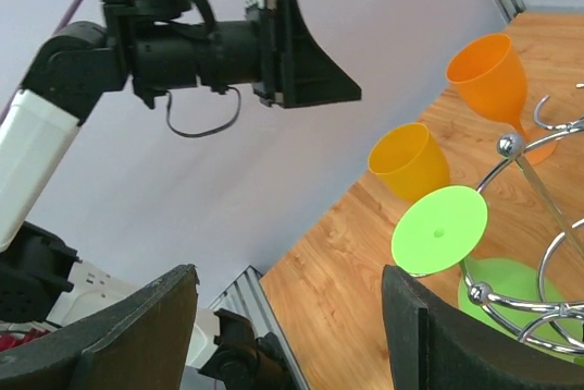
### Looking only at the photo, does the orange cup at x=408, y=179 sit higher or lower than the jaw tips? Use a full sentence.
In the photo, the orange cup at x=408, y=179 appears higher than the jaw tips.

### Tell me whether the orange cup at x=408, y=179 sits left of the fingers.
no

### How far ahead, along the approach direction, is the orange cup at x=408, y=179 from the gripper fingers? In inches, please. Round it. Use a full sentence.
Along the tool axis, the orange cup at x=408, y=179 sits beyond the tool tip by 12 inches.

